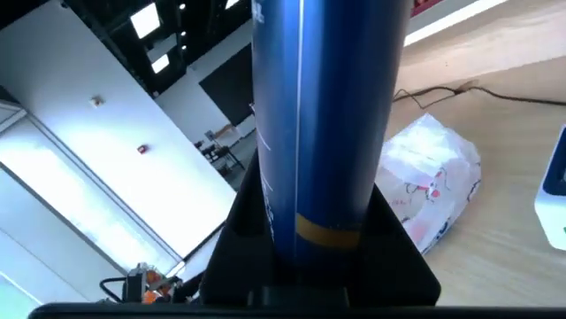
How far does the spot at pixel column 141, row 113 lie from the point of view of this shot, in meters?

3.506 m

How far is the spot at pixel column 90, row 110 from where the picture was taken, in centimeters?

329.9 cm

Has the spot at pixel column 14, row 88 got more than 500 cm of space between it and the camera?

no

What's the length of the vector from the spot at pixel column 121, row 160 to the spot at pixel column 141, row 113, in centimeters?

61.2 cm

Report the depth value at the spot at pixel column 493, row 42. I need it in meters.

0.564 m

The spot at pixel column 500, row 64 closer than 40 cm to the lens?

no

